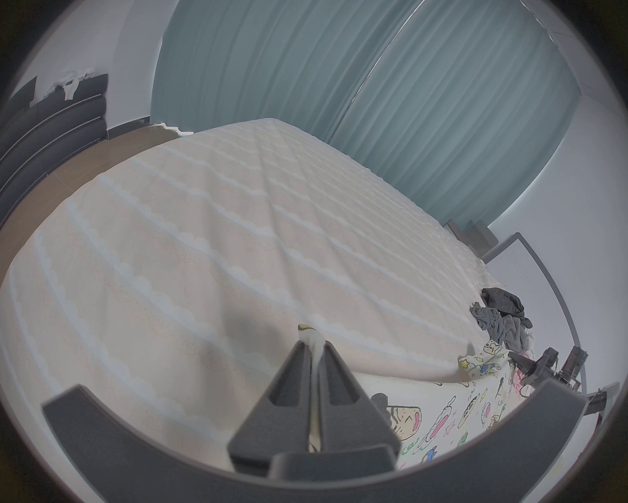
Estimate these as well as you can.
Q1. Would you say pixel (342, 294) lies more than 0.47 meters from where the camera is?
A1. No.

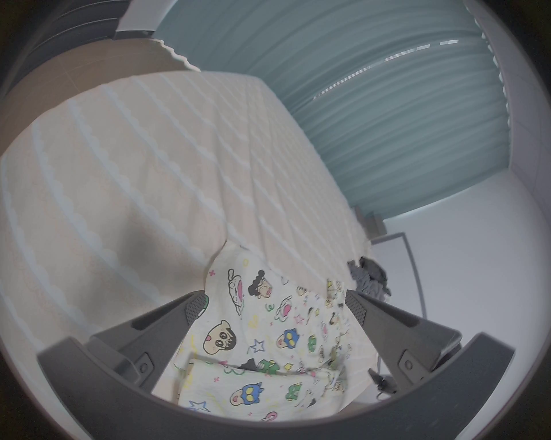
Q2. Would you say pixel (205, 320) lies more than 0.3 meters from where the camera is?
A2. No.

